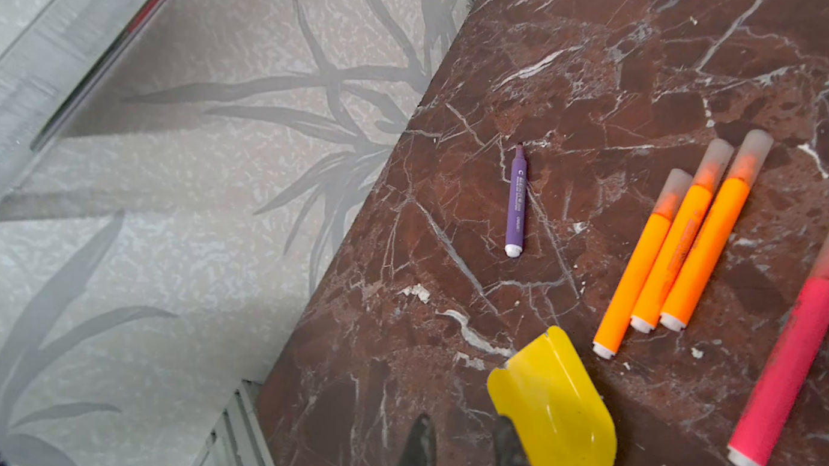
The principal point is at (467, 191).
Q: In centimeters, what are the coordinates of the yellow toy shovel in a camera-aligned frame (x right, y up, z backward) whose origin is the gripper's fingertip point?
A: (5.9, -7.0, -18.4)
